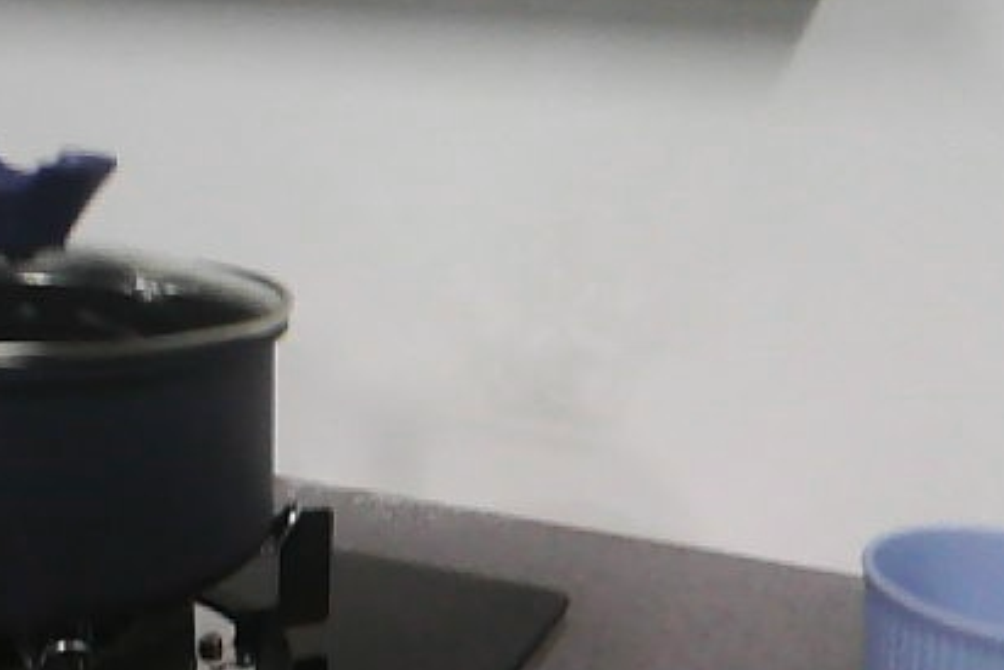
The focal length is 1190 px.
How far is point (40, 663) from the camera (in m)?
0.33
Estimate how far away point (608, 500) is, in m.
0.64
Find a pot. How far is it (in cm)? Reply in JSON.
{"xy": [15, 434], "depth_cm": 32.0}
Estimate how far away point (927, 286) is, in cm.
56.5
